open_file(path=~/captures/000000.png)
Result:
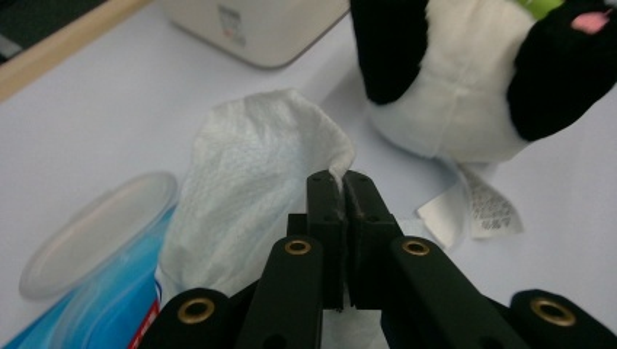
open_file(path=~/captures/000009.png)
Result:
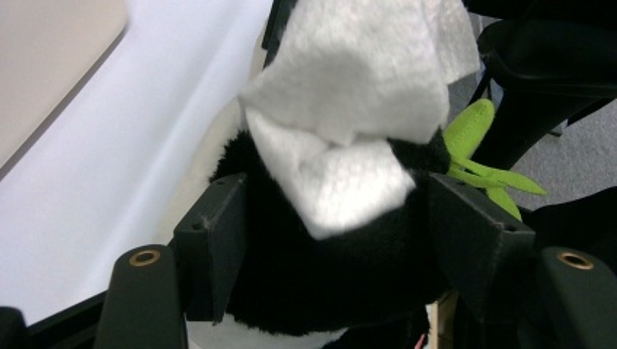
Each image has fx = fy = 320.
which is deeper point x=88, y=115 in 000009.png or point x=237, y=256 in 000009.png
point x=88, y=115 in 000009.png
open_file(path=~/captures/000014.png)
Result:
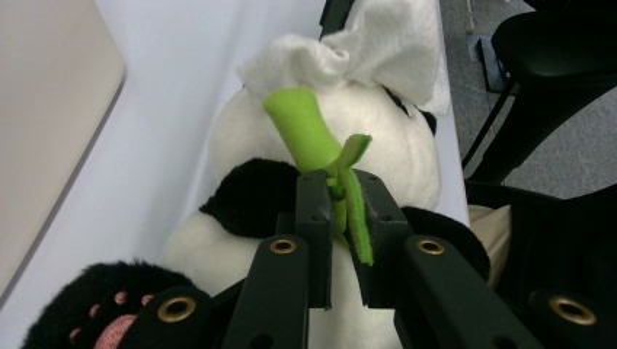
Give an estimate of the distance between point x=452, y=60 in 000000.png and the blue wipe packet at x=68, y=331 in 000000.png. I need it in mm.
about 285 millimeters
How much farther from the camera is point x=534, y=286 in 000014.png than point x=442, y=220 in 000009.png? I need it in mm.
217 millimeters
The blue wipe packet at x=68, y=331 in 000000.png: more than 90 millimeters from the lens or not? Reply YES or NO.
YES
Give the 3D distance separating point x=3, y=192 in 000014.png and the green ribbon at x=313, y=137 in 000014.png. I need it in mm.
about 187 millimeters
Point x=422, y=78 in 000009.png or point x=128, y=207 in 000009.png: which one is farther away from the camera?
point x=128, y=207 in 000009.png
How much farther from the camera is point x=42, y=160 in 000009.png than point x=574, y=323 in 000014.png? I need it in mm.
175 millimeters
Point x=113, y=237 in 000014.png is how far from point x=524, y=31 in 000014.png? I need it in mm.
about 419 millimeters
